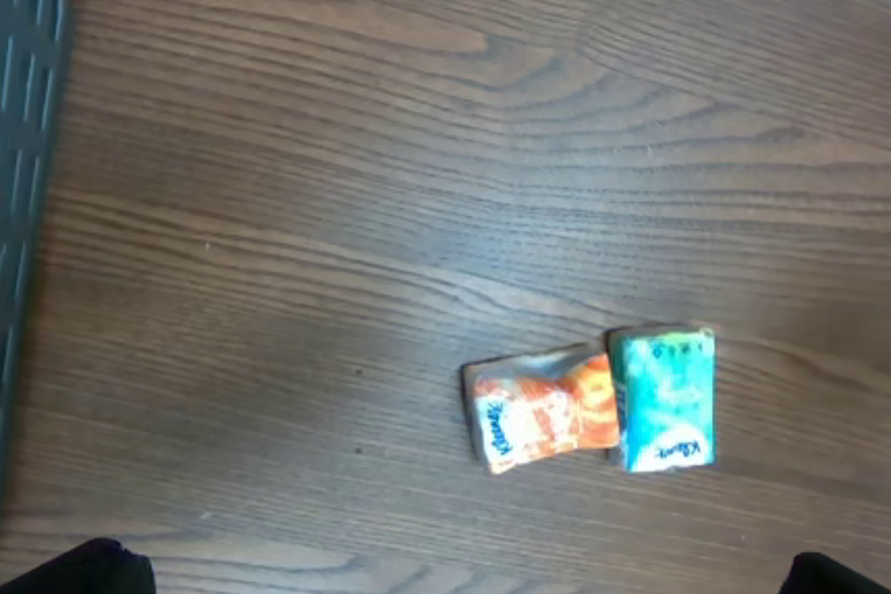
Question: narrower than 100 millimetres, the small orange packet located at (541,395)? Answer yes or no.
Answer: yes

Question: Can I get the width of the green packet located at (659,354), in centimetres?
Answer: 5.1

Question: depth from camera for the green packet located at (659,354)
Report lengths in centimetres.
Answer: 34.9

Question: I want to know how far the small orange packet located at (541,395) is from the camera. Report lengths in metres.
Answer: 0.341

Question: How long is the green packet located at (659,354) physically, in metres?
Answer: 0.075

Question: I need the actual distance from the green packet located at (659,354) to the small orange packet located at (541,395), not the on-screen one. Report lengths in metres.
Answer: 0.066

